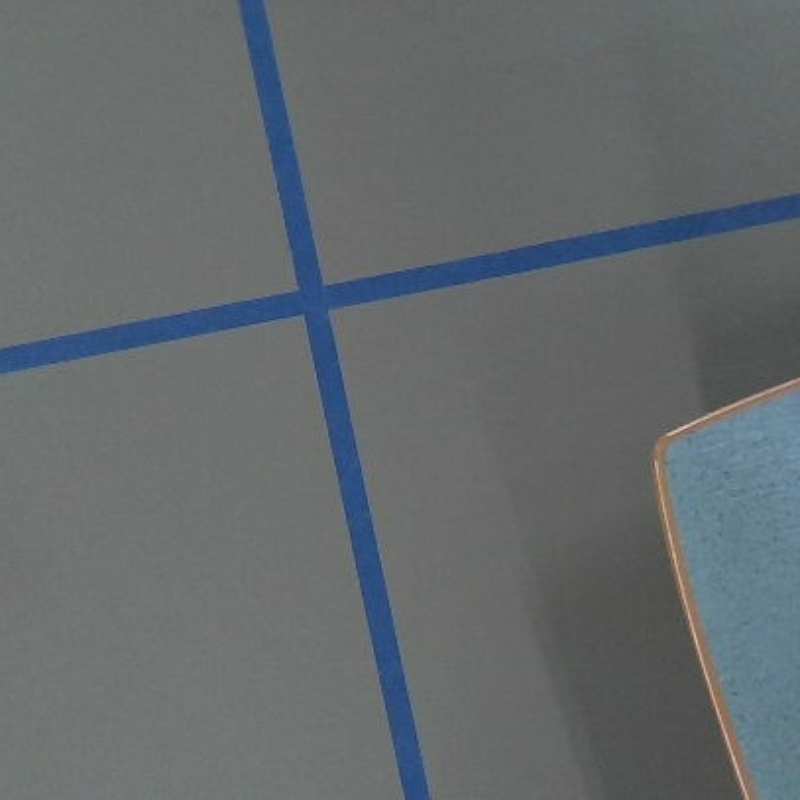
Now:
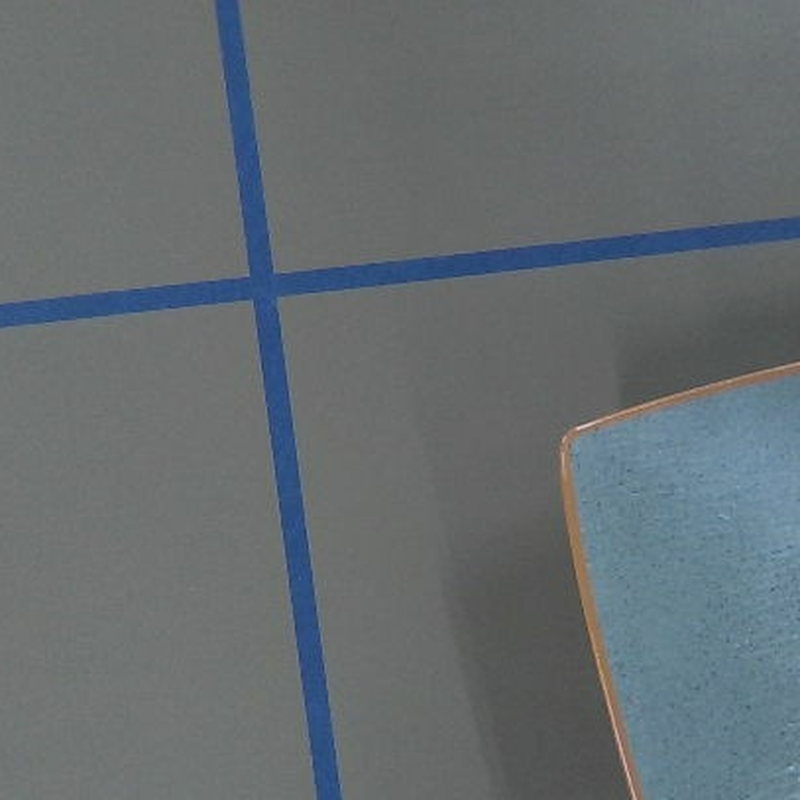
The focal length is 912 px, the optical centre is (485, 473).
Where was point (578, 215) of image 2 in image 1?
[641, 194]
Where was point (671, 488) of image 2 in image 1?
[770, 488]
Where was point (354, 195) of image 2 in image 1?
[401, 193]
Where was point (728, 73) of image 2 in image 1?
[792, 26]
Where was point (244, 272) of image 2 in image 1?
[292, 287]
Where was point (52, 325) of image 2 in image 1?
[96, 358]
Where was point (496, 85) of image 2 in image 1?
[543, 61]
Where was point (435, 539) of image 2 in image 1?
[514, 553]
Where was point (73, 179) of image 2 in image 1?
[104, 201]
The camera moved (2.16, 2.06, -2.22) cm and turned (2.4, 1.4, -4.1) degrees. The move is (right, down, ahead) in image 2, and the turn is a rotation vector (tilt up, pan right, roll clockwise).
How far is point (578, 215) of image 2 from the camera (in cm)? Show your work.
Same point in image 1: (641, 194)
Lens distortion: small
Without the rotation = (641, 194) rotated by (-2.4, -1.4, 4.1) degrees = (634, 247)
Disparity in x = 634 − 578 = 56 px
Pixels from centre = 634 − 485 = 149 px
Depth = (focal length × move right − pixels from centre × move ahead) ÷ disparity = (912 × 2.16 − 149 × (-2.22)) ÷ 56 = (1969.92 − (-330.78)) ÷ 56 = 2300.7 ÷ 56 = 41.1 cm
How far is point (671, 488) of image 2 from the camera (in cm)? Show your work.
Same point in image 1: (770, 488)
Lens distortion: small
Without the rotation = (770, 488) rotated by (-2.4, -1.4, 4.1) degrees = (743, 545)
Disparity in x = 743 − 671 = 72 px
Pixels from centre = 743 − 485 = 258 px
Depth = (focal length × move right − pixels from centre × move ahead) ÷ disparity = (912 × 2.16 − 258 × (-2.22)) ÷ 72 = (1969.92 − (-572.76)) ÷ 72 = 2542.68 ÷ 72 = 35.3 cm
